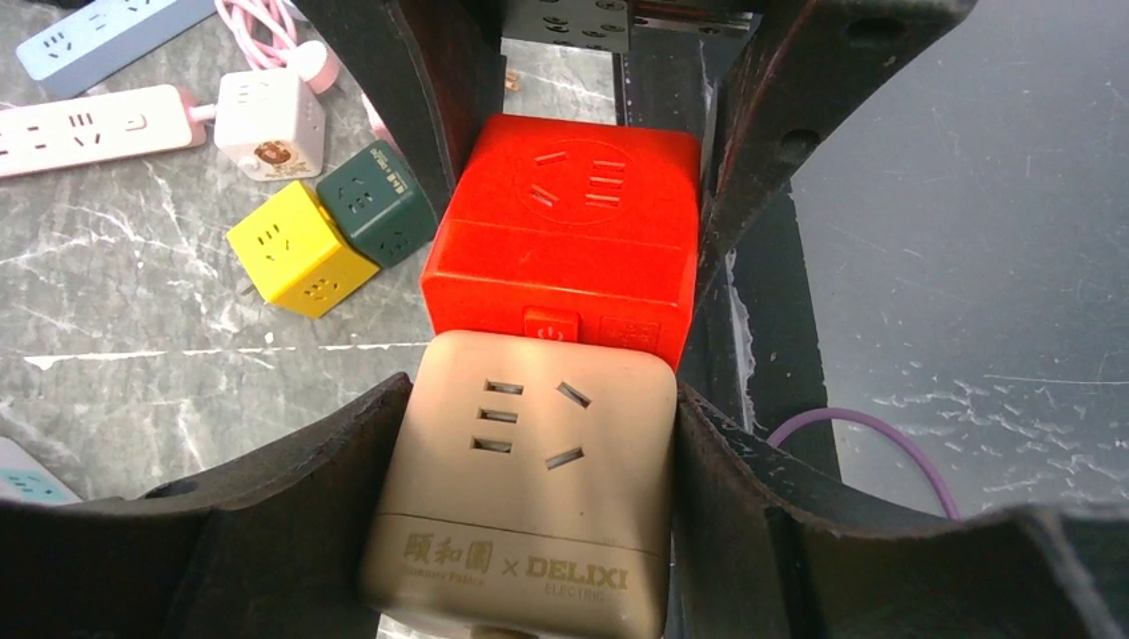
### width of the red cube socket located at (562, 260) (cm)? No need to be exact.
About 6 centimeters.

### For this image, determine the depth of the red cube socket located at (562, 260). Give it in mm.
I'd say 124 millimeters.

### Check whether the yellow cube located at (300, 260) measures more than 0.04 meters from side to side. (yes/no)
yes

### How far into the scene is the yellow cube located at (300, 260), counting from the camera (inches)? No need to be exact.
Depth: 14 inches.

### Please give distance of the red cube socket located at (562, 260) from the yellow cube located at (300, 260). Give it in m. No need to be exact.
Somewhere around 0.28 meters.

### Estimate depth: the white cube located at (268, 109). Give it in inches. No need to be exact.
I'd estimate 15 inches.

